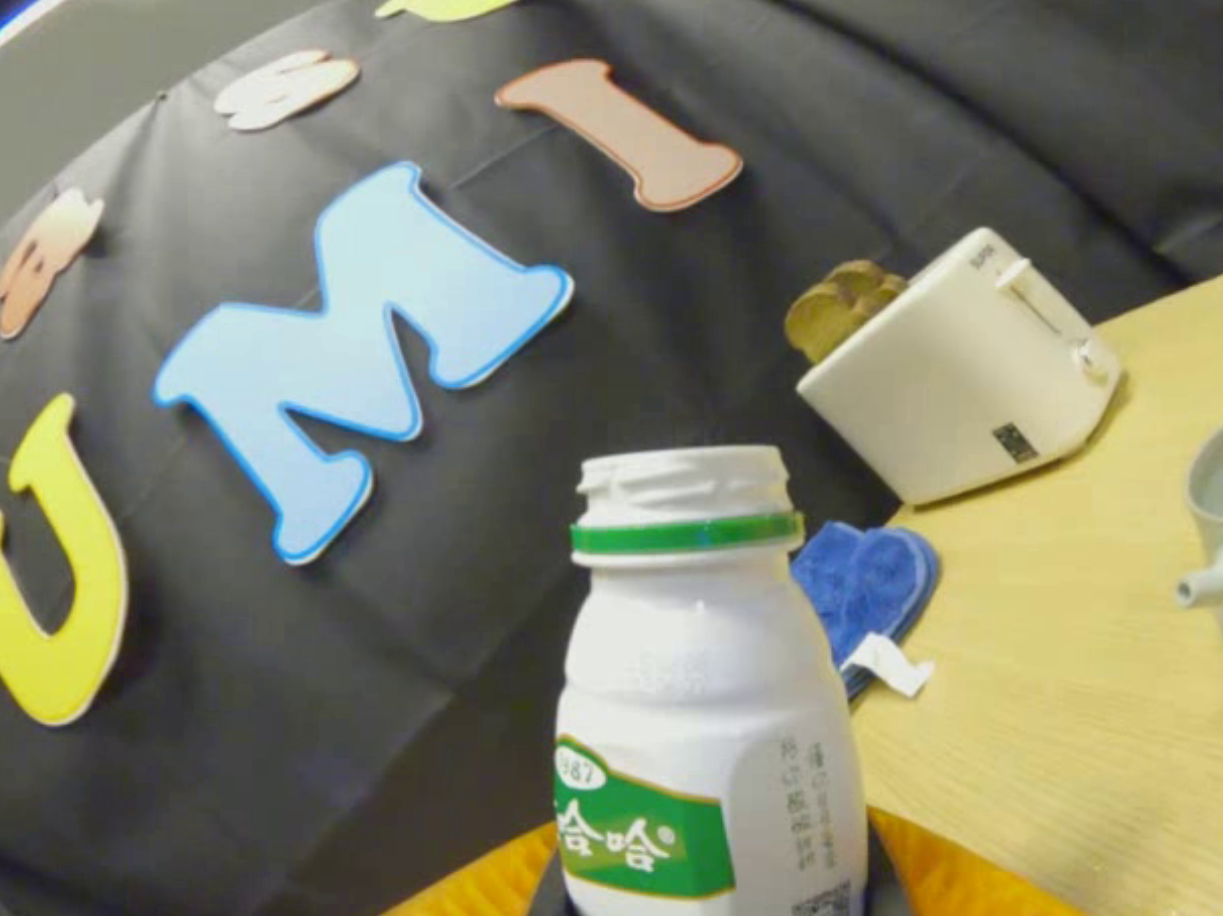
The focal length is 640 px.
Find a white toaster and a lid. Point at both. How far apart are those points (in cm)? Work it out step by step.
White toaster: at (969, 384), depth ≈ 39.4 cm
Lid: at (691, 499), depth ≈ 9.2 cm
Offset in the image plane ≈ 21.3 cm
Depth offset = 39.4 − 9.2 = 30.2 cm
Straight-line distance = √(offset in the image plane² + depth offset²) = √(21.3² + 30.2²) = 37.0 cm
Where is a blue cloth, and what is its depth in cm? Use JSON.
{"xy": [860, 569], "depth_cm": 46.7}
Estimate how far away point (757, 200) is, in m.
0.602
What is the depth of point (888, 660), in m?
0.358
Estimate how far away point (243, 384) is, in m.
0.488
